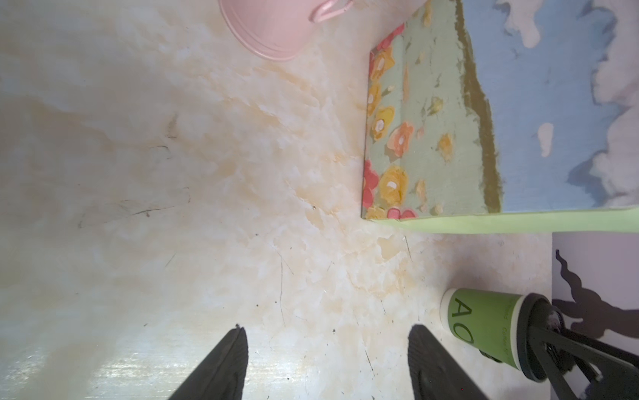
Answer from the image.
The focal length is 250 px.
Determine whether the spot at (53, 139) is positioned at a distance of less than 11 centimetres from the camera. Reply YES or NO. NO
What distance separates the takeout coffee seen at (480, 327) from the spot at (60, 140) (cm)? A rough figure will do. Write numbers in words. forty-four centimetres
Give an estimate of the distance between the spot at (56, 220) and the spot at (264, 48). (in cm) A rough figure will do. Write numbers in words. twenty centimetres
Camera-to-takeout coffee seen at (480, 327) range (cm)? A rough figure will do. Write numbers in words. thirty-one centimetres
